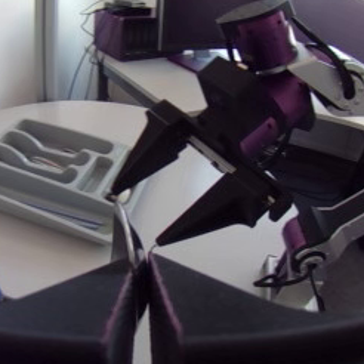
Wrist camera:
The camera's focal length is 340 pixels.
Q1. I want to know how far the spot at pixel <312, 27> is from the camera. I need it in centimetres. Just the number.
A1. 153.4

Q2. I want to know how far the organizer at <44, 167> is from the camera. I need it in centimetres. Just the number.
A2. 67.5

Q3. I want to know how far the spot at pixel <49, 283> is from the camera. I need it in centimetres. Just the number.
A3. 48.5

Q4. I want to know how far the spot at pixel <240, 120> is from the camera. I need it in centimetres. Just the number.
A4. 25.7

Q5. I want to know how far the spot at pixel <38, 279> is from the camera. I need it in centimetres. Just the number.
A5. 48.7

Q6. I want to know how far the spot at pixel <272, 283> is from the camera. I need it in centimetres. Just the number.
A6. 49.5

